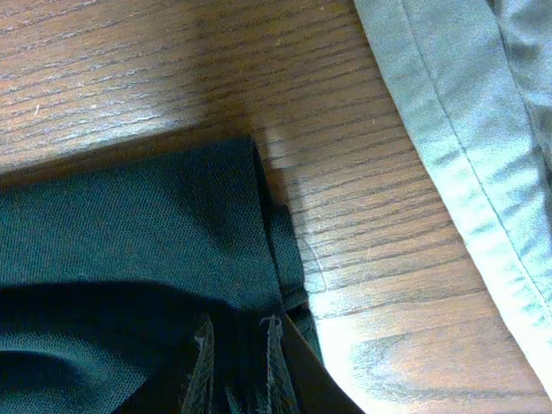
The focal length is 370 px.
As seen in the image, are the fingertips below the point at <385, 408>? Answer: No
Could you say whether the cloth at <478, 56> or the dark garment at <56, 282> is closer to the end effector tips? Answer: The dark garment
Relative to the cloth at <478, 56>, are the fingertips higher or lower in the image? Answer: Lower
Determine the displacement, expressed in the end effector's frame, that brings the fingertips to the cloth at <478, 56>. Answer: 0.071 m to the right / 0.066 m up / 0.047 m forward
